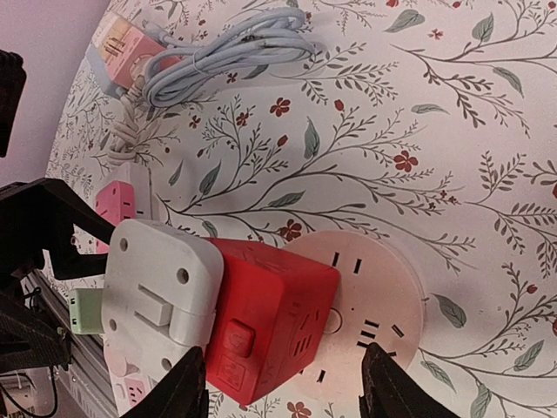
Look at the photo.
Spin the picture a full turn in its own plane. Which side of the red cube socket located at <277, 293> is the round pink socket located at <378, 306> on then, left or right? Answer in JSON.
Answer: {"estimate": "right"}
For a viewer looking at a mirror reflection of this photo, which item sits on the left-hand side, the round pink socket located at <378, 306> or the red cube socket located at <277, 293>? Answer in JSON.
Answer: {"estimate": "the round pink socket"}
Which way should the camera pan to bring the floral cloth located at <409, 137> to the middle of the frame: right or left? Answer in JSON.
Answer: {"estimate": "right"}
